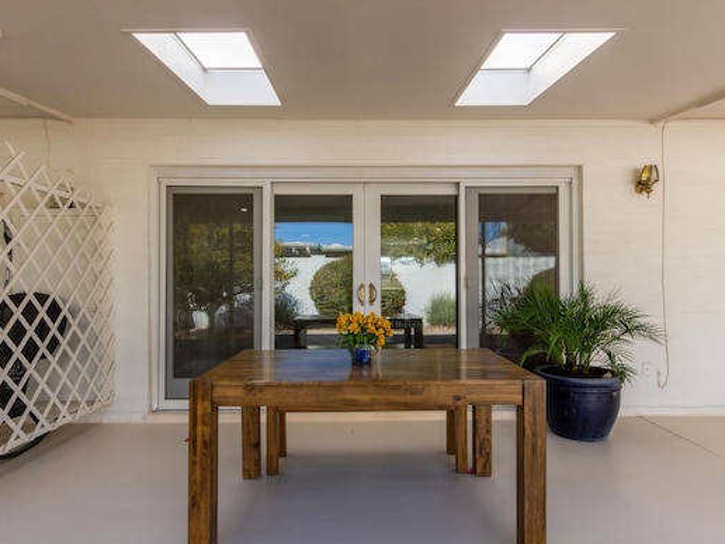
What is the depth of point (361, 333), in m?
1.960
